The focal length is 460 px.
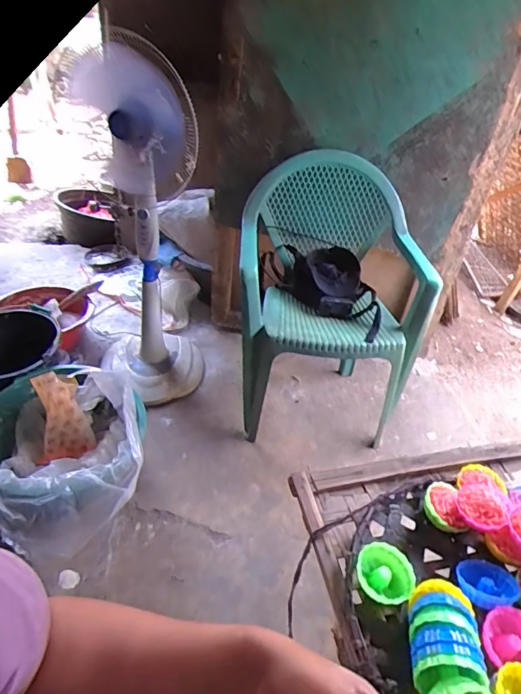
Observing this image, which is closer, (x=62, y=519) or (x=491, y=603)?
(x=491, y=603)

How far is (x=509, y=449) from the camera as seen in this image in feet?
2.234

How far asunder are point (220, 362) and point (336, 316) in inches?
21.60

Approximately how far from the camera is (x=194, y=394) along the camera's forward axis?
1670 millimetres

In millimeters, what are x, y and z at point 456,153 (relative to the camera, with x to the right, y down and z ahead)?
(614, -607, 1445)

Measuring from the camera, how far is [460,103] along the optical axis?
53.32 inches

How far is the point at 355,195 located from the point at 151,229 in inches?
26.49

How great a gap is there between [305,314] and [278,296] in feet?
0.382

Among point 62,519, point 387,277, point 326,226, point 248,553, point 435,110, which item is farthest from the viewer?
point 387,277

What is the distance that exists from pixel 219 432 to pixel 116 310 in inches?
32.57

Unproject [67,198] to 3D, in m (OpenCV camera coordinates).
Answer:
(-1.055, -0.809, 2.511)

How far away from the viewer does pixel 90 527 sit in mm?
1052

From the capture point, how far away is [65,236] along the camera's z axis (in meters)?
2.548

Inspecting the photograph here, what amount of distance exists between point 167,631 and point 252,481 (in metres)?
1.001

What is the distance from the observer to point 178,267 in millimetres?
1994

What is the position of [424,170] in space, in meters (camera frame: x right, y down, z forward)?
(0.531, -0.573, 1.492)

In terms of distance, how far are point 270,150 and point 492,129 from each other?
67.9 centimetres

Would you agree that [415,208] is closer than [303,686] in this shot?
No

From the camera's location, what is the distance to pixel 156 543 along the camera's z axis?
1.204m

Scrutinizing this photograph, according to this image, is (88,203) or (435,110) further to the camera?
(88,203)

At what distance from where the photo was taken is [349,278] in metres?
1.505

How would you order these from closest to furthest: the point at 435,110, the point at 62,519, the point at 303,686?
1. the point at 303,686
2. the point at 62,519
3. the point at 435,110

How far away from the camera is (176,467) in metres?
1.428
